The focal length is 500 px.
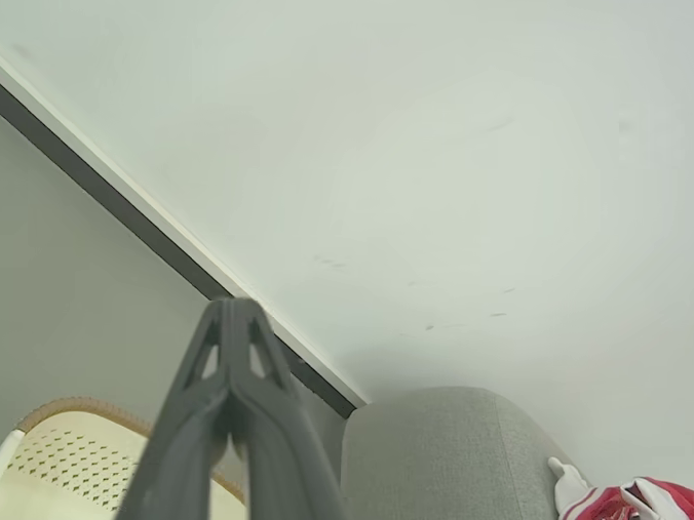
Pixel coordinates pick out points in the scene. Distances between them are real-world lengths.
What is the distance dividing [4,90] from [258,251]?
402 millimetres

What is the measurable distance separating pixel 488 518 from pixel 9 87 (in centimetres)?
76.3

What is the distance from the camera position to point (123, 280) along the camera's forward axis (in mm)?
652

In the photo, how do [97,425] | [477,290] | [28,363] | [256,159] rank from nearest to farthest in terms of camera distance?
[97,425] → [28,363] → [256,159] → [477,290]

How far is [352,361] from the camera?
85.0cm

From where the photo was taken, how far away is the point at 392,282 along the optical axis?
75.9cm

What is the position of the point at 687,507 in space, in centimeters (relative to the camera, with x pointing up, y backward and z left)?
(-26.3, -58.1, -35.6)

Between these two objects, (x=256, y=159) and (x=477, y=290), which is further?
(x=477, y=290)

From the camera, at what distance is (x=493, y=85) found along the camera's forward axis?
60.8 centimetres

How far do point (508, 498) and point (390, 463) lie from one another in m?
0.14

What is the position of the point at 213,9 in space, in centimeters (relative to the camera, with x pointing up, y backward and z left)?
(27.7, -54.7, 14.5)

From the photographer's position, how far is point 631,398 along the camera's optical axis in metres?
0.89

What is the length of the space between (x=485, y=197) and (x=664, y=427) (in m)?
0.56

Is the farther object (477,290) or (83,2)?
(477,290)

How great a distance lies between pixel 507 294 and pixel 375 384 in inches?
10.33

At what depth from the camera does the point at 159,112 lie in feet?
1.99

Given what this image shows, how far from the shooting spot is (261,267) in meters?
0.74

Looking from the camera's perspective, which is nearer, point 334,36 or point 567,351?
point 334,36

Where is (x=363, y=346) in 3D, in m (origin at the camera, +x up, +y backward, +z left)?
(-0.141, -0.831, -0.028)

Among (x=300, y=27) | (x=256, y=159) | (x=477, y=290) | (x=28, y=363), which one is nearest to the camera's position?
(x=28, y=363)

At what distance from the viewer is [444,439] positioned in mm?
651

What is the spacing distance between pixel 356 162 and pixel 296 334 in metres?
0.30

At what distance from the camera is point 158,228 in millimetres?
689
